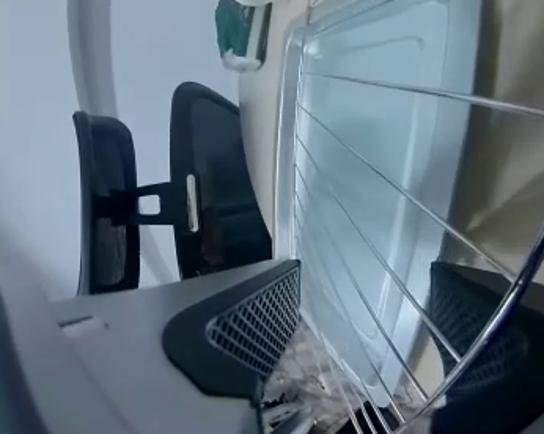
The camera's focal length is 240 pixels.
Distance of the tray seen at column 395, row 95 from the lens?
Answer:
11.2 centimeters
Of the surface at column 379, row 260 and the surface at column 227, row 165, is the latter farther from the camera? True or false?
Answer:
true
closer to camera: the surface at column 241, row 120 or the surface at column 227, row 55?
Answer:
the surface at column 227, row 55
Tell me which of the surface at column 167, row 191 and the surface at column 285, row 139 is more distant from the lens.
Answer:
the surface at column 167, row 191
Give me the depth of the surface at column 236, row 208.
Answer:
48.6 centimeters
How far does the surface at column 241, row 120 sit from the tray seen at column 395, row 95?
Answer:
47.0 centimeters
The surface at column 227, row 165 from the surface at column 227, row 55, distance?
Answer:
20.8 centimeters
